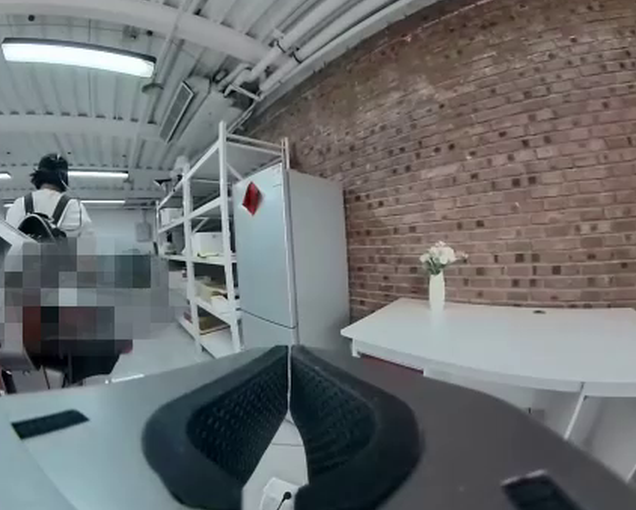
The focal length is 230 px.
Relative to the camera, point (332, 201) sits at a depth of 141 centimeters.
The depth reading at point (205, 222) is 231 centimeters.
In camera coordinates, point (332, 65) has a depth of 149 centimeters.
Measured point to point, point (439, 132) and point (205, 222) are 229 centimeters apart.
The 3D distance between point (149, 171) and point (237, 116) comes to 330 centimeters.
